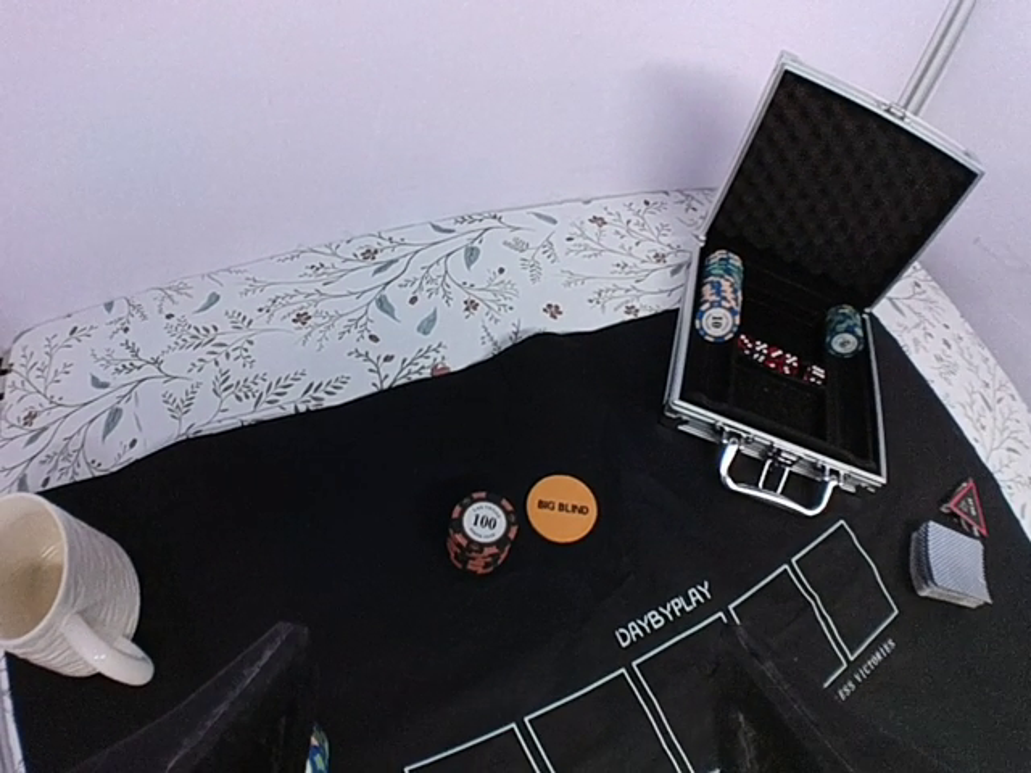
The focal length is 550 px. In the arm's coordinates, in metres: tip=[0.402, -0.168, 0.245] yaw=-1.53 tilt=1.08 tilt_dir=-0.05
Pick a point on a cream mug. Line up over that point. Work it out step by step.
Cream mug: pixel (70, 586)
Where the gripper would land: (452, 702)
Offset right in the picture ≈ -0.211 m
Offset up in the picture ≈ 0.024 m
Picture right, in the arm's axes = (cos(yaw), sin(yaw)) = (cos(-1.53), sin(-1.53)) = (0.041, -0.999)
Picture up, in the arm's axes = (-sin(yaw), cos(yaw)) = (0.999, 0.041)
Move = offset right × picture right + offset up × picture up = -0.211 × (0.041, -0.999) + 0.024 × (0.999, 0.041) = (0.015, 0.212) m
New position = tip + move = (0.402, -0.168) + (0.015, 0.212) = (0.417, 0.044) m
Length of the move = √(0.015² + 0.212²) = 0.213 m
Lined up before the move (within 0.02 m)? 0.213 ≥ 0.02, so no
